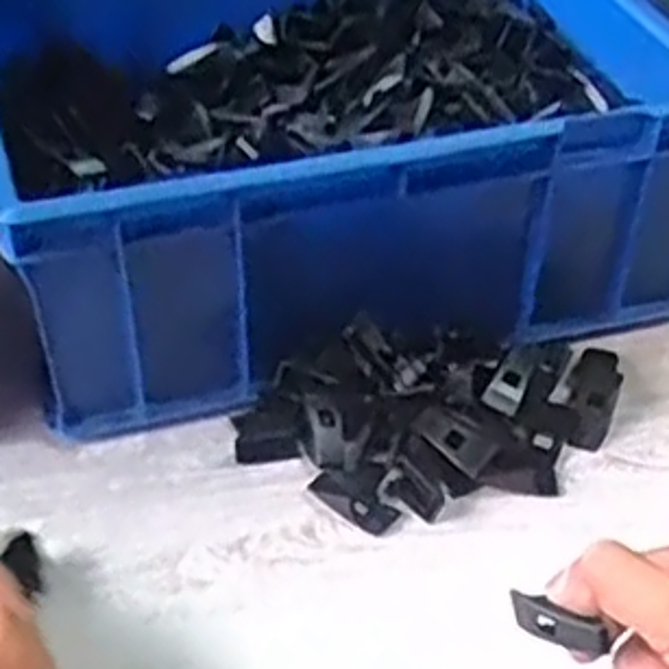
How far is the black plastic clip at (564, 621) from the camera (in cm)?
43.6
